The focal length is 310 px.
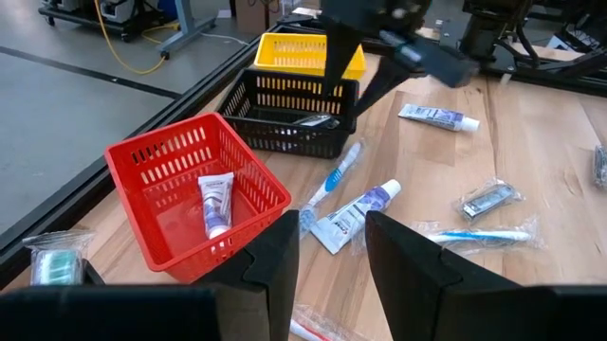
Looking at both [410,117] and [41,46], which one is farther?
[41,46]

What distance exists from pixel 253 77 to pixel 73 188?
0.24 m

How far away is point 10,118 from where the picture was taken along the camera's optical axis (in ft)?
5.77

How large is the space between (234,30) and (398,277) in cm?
308.6

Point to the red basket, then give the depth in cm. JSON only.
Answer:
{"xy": [152, 155], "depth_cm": 30.4}

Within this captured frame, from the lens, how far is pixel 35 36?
2.51 m

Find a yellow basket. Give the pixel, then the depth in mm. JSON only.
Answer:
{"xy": [303, 52], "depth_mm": 500}

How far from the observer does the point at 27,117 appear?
5.793 feet

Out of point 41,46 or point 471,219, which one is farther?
point 41,46

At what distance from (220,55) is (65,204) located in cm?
239.4

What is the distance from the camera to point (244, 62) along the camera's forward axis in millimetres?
500

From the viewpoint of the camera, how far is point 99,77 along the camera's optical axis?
212.6 centimetres

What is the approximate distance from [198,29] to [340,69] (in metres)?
2.79

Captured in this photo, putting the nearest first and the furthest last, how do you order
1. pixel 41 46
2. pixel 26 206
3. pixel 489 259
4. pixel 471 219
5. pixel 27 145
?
pixel 489 259
pixel 471 219
pixel 26 206
pixel 27 145
pixel 41 46

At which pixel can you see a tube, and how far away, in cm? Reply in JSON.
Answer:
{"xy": [217, 201], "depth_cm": 28.3}

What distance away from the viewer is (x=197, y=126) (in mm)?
318

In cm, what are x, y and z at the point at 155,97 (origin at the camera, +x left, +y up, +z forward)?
(97.7, 49.5, 197.5)

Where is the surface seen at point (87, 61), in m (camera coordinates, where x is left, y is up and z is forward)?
(1.639, 0.844, 2.279)

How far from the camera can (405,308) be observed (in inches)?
2.91

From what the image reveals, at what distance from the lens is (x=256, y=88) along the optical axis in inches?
16.32
